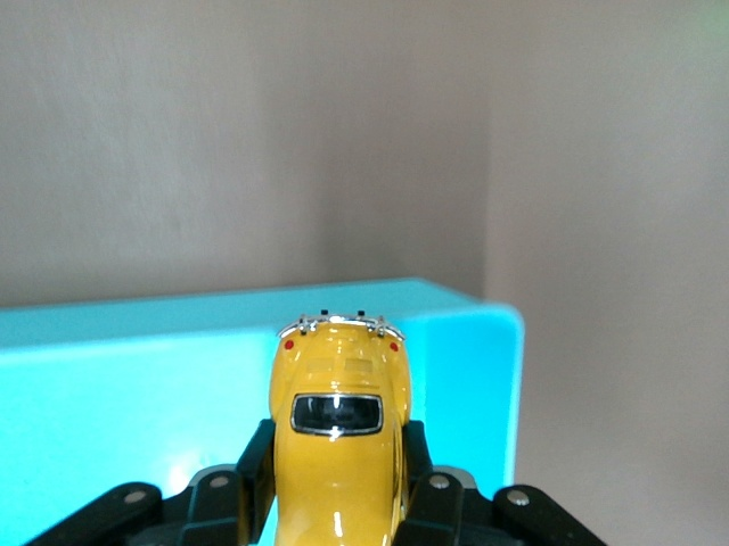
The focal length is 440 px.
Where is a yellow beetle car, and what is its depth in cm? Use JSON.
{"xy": [340, 375], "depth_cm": 13.0}
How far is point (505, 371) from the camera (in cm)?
20.3
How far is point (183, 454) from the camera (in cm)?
26.3
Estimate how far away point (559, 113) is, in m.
0.28
